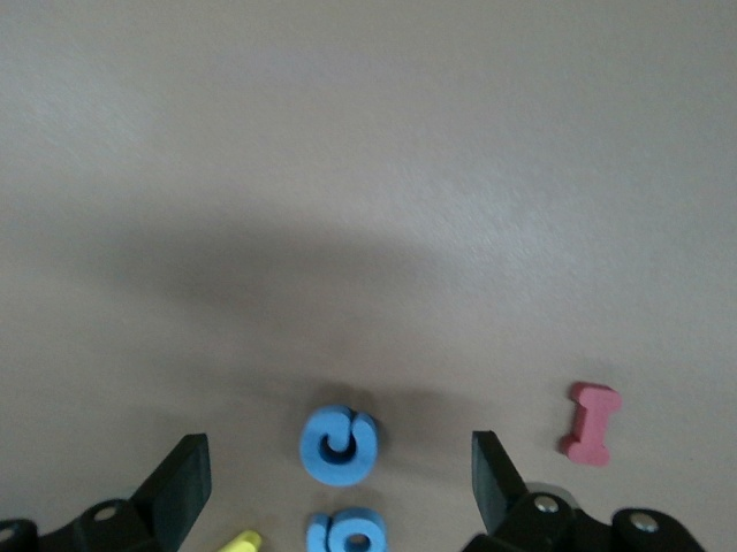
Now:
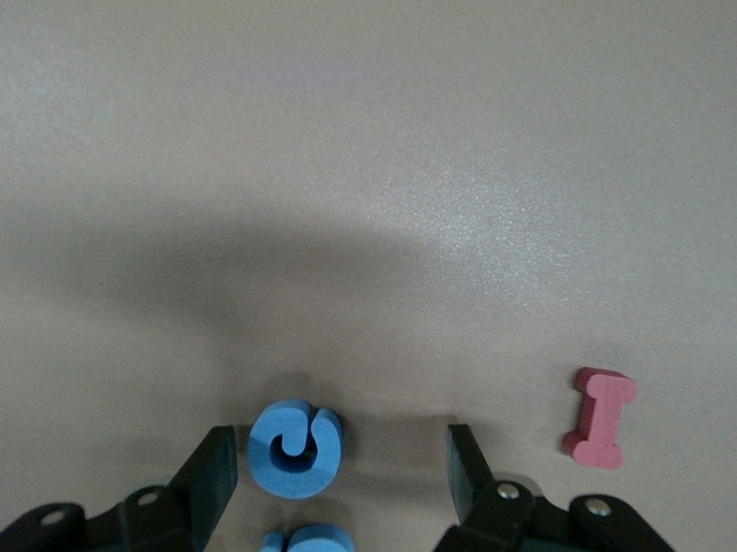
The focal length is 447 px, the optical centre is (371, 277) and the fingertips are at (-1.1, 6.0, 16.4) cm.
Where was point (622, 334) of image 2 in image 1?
[610, 352]
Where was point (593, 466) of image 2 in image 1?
[585, 463]
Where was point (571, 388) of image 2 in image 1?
[567, 398]
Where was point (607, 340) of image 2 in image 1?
[597, 358]
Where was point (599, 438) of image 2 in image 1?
[590, 441]
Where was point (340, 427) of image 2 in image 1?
[376, 429]
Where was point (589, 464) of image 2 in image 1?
[581, 462]
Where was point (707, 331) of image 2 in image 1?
[685, 351]
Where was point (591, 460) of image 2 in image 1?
[583, 459]
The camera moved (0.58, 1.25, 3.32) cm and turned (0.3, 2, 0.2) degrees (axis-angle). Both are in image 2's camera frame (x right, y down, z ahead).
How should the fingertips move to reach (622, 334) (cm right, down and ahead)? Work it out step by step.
Same point in image 1: (610, 352)
Lens distortion: small
With the camera's turn undone = (610, 352) rotated by (-0.3, -2, -0.2) degrees = (591, 352)
Disparity in x = 591 - 622 = -31 px
Pixels from centre = 591 - 371 = 220 px
Depth = (focal length * move right - pixels from centre * move ahead) / disparity = (447 * 0.58 - 220 * 3.32) / (-31) = (259.26 - 730.4) / (-31) = -471.14 / (-31) = 15.2 cm
Right of the camera = (x - centre x) * depth / focal length = (622 - 371) * 15.2 / 447 = 8.5 cm
Down from the camera = (y - centre y) * depth / focal length = (334 - 277) * 15.2 / 447 = 1.9 cm
Offset = (right, down, depth) - fingertips = (8.5, 1.9, 15.2) - (-1.1, 6.0, 16.4) = (9.6, -4.1, -1.2) cm
If I closed now, would that point be between the fingertips? no
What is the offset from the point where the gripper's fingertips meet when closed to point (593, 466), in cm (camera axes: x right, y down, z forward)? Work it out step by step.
Same point in image 1: (585, 463)
Lens distortion: small
With the camera's turn undone = (585, 463) rotated by (-0.3, -2, -0.2) degrees = (567, 462)
Disparity in x = 567 - 593 = -26 px
Pixels from centre = 567 - 371 = 196 px
Depth = (focal length * move right - pixels from centre * move ahead) / disparity = (447 * 0.58 - 196 * 3.32) / (-26) = (259.26 - 650.72) / (-26) = -391.46 / (-26) = 15.1 cm
Right of the camera ≈ 7.6 cm
Down from the camera ≈ 6.5 cm
Offset = (right, down, depth) - fingertips = (7.6, 6.5, 15.1) - (-1.1, 6.0, 16.4) = (8.7, 0.5, -1.3) cm
If I closed now, would that point be between the fingertips? no
